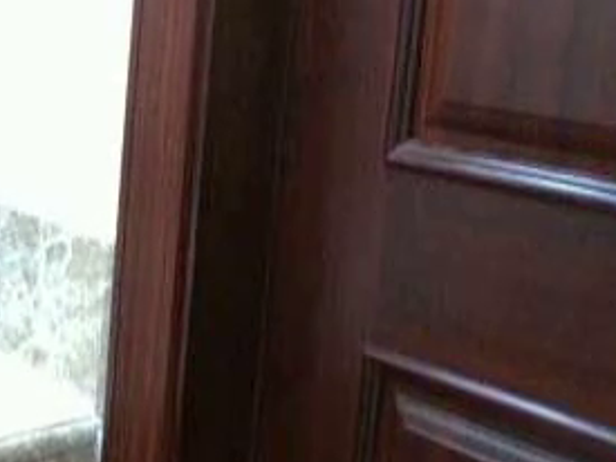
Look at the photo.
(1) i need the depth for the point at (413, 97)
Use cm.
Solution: The point at (413, 97) has a depth from the camera of 62.5 cm.
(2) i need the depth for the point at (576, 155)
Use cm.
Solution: The point at (576, 155) has a depth from the camera of 53.9 cm.
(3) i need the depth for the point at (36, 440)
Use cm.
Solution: The point at (36, 440) has a depth from the camera of 63.3 cm.
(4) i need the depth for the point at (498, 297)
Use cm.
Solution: The point at (498, 297) has a depth from the camera of 57.8 cm.
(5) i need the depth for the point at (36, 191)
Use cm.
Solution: The point at (36, 191) has a depth from the camera of 74.9 cm.
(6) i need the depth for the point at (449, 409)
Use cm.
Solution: The point at (449, 409) has a depth from the camera of 60.6 cm.
